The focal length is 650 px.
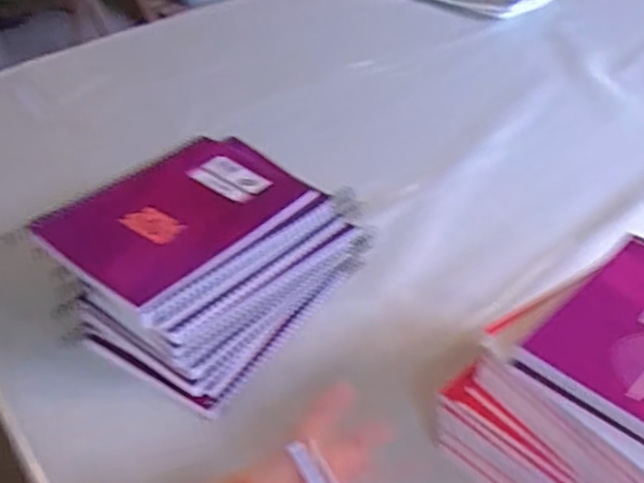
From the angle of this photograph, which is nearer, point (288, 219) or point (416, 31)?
point (288, 219)

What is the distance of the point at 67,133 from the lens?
1.09m

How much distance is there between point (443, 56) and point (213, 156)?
1.828ft

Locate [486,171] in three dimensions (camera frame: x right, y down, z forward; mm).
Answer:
(199, -85, 782)

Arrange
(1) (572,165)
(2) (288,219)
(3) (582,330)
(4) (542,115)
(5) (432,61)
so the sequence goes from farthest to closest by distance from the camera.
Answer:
(5) (432,61)
(4) (542,115)
(1) (572,165)
(2) (288,219)
(3) (582,330)

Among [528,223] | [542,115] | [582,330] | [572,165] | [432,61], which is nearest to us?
[582,330]

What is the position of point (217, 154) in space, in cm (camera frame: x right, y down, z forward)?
(-10.5, -8.7, 64.9)

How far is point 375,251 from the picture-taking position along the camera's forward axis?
670 mm

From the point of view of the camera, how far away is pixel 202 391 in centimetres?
53.0

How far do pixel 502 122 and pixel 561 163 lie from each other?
0.422 ft

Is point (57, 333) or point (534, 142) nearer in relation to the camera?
point (57, 333)

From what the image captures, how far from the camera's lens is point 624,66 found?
3.263 ft

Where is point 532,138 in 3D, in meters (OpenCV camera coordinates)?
(0.270, -0.132, 0.830)

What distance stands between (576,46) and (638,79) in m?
0.12

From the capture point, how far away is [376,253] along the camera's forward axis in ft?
2.21

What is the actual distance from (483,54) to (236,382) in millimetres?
726

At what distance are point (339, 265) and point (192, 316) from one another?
16.4 centimetres

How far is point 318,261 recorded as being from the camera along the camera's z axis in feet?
1.96

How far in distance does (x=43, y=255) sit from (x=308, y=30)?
81.0cm

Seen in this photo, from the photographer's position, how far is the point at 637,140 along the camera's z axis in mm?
822

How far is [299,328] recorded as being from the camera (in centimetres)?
59.6

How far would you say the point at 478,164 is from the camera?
2.613 feet

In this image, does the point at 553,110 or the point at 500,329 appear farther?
the point at 553,110
